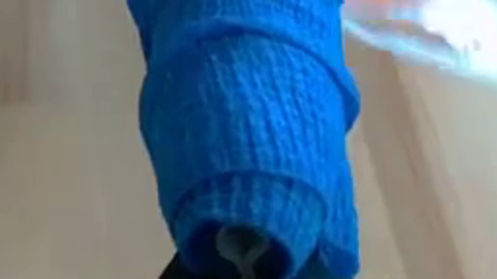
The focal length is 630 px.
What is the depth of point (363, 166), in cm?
28.5
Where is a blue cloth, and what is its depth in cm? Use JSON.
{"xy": [248, 100], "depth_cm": 9.0}
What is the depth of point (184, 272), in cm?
8.9
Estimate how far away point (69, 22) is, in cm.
28.4
